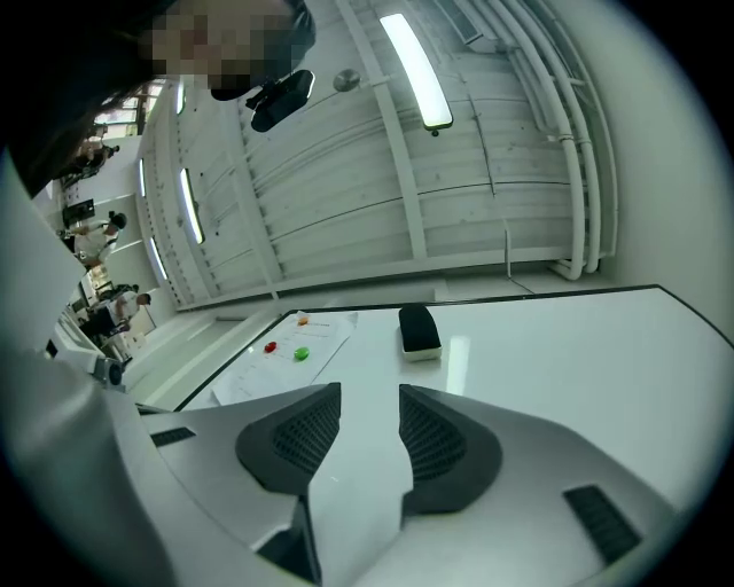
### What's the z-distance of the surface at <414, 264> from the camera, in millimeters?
1350 millimeters

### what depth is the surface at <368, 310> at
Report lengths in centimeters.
42.8 centimeters

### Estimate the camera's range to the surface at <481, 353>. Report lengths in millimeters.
216 millimeters

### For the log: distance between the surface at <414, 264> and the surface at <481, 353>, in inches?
47.6 inches

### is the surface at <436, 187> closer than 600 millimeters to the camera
no

